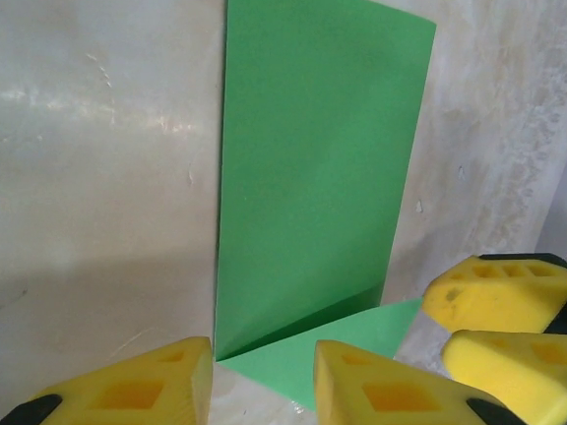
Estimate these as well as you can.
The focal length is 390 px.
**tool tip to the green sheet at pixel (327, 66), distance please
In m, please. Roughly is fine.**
0.08 metres.

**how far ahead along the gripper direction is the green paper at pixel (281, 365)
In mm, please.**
30 millimetres.

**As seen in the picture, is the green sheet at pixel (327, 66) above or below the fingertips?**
Above.

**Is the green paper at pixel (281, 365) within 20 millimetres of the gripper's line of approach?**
No.

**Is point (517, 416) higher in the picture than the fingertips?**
No.

